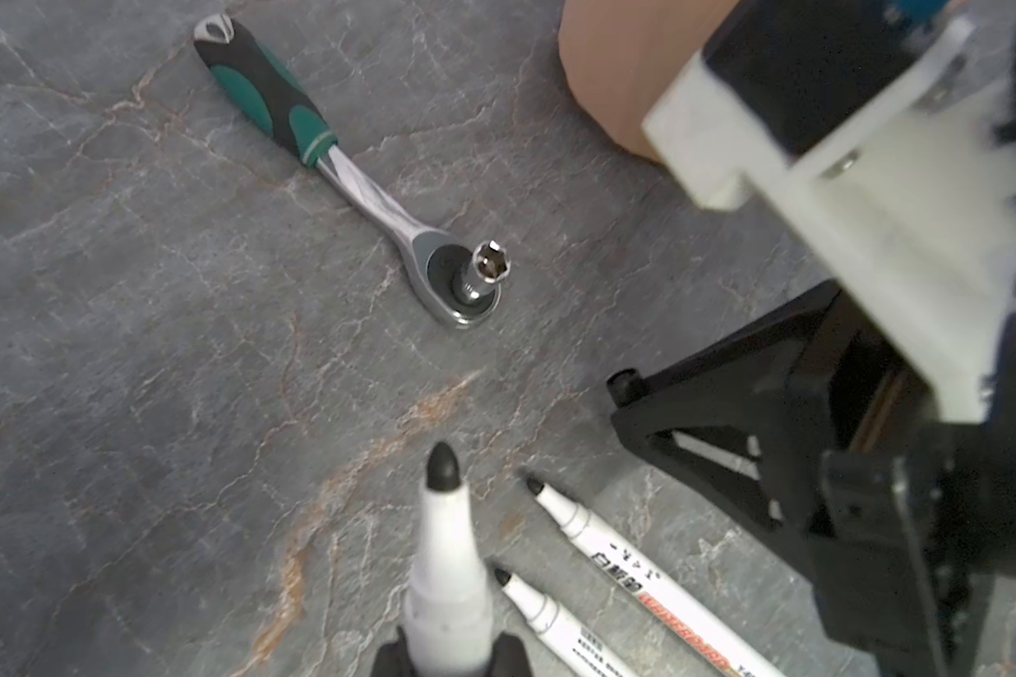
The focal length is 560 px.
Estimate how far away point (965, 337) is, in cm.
9.7
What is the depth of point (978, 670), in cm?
23.8
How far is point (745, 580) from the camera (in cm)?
22.5
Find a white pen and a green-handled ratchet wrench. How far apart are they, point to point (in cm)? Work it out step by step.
White pen: at (638, 575), depth ≈ 20.2 cm
Green-handled ratchet wrench: at (457, 274), depth ≈ 20.6 cm
Offset in the image plane ≈ 12.2 cm
Depth offset = 20.6 - 20.2 = 0.4 cm
Total distance = sqrt(offset in the image plane^2 + depth offset^2) = sqrt(12.2^2 + 0.4^2) = 12.2 cm
